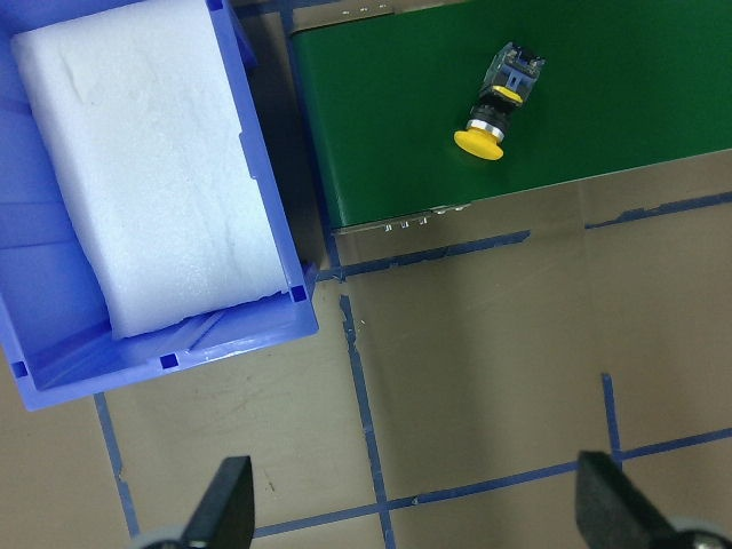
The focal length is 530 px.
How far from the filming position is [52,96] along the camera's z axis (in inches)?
16.85

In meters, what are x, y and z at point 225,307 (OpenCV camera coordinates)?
(-0.124, 0.027, 0.461)

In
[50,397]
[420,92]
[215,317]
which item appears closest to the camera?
[50,397]

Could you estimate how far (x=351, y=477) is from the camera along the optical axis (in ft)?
1.71

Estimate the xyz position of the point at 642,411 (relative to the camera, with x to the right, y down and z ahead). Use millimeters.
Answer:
(274, 135, 532)

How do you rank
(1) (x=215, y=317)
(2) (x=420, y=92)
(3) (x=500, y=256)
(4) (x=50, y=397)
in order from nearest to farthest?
(4) (x=50, y=397) < (2) (x=420, y=92) < (1) (x=215, y=317) < (3) (x=500, y=256)

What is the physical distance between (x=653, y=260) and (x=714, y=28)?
0.20 meters

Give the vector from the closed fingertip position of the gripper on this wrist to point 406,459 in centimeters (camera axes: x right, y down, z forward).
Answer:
(2.4, 12.2, 36.2)

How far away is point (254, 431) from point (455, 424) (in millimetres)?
195

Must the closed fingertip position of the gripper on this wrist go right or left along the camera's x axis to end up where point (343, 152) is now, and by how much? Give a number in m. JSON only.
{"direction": "left", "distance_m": 0.032}

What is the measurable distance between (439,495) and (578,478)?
0.42 meters

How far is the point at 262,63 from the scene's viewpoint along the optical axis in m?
0.46

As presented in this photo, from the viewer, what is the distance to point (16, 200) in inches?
15.06

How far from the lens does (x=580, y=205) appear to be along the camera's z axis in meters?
0.50

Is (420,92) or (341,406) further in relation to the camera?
(341,406)

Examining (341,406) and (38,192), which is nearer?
(38,192)

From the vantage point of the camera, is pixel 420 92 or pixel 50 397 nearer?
pixel 50 397

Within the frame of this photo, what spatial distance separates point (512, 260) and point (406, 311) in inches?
4.41

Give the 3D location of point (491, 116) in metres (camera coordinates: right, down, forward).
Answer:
(0.089, -0.117, 0.386)

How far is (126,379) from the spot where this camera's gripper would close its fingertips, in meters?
0.26

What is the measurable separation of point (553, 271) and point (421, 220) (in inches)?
6.30

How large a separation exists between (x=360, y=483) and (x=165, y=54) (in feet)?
1.40

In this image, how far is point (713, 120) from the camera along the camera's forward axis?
422 mm

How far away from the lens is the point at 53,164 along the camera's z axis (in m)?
0.43

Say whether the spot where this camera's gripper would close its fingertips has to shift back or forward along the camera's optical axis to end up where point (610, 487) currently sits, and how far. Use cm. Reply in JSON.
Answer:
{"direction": "back", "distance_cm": 3.6}

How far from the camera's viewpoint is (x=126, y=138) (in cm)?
43.5

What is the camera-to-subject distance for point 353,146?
40.7 cm
